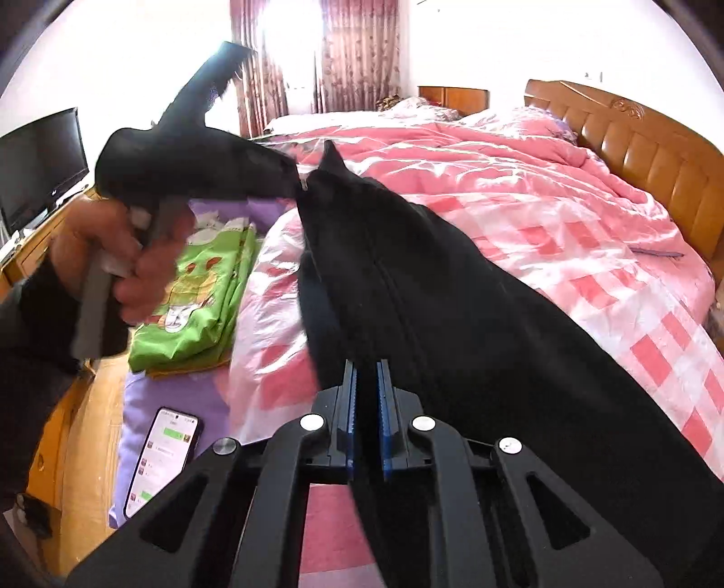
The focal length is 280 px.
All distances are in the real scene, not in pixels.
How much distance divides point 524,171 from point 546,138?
2.047 feet

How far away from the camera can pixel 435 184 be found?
52.5 cm

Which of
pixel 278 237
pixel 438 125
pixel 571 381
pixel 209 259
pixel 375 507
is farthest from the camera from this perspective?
pixel 438 125

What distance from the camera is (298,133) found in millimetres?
887

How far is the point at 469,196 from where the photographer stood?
0.400m

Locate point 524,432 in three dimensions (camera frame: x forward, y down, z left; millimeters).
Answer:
(146, 86, -104)

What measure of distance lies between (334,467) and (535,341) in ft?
0.648

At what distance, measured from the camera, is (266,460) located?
0.062 metres

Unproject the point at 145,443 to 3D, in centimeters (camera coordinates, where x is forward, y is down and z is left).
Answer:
(22.8, 17.2, 26.4)

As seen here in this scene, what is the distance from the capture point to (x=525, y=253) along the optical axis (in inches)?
12.24

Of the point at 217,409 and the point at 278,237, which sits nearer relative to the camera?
the point at 217,409

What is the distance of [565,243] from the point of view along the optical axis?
1.087 ft

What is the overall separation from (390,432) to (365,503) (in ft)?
0.257

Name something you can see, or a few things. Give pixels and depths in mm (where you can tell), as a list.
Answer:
- phone (163, 457): 219 mm
- TV (41, 158)
- pants (453, 290): 231 mm

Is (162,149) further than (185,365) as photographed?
No

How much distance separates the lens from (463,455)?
0.064 meters

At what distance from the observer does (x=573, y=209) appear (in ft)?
1.256

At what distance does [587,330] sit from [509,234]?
179 mm
